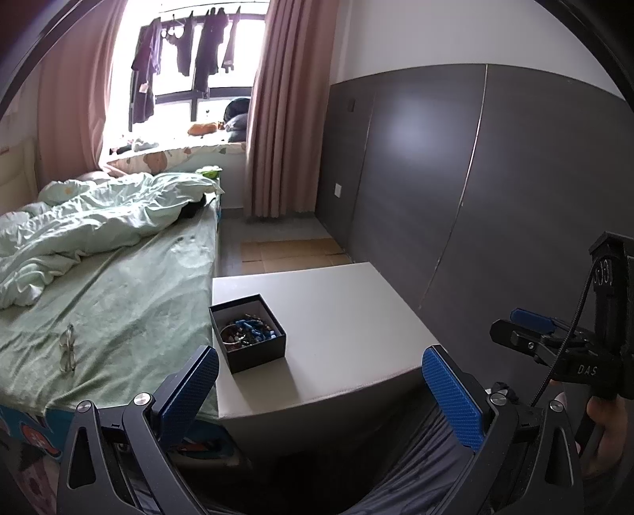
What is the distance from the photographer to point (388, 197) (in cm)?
111.4

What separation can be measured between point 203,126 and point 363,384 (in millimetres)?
2533

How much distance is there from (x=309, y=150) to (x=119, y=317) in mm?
1720

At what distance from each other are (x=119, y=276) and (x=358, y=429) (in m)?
0.756

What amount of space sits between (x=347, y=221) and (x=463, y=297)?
0.972 metres

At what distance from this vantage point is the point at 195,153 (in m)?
1.509

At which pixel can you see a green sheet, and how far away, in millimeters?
(119,301), 433 millimeters

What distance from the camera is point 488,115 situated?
20.09 inches

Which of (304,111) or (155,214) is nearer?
(155,214)

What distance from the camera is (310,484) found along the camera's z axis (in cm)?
46.6

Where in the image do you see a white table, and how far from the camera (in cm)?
(337, 317), 50.7 cm

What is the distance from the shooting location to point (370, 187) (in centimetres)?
125.1

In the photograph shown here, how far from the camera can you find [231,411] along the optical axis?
11.92 inches

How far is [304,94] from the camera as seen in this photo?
1.428m

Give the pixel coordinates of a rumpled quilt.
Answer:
(91, 222)

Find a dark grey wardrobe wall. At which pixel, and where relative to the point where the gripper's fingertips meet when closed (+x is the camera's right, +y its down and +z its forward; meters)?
(456,178), offset (0.483, -0.377, 0.582)

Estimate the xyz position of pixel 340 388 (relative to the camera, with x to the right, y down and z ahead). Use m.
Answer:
(0.035, 0.182, 0.363)

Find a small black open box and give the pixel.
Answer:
(249, 332)

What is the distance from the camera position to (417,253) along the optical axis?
972 millimetres

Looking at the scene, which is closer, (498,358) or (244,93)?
(498,358)

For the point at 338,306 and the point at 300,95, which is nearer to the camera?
the point at 338,306

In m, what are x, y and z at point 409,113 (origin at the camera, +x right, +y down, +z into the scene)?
(0.400, -0.715, 0.846)
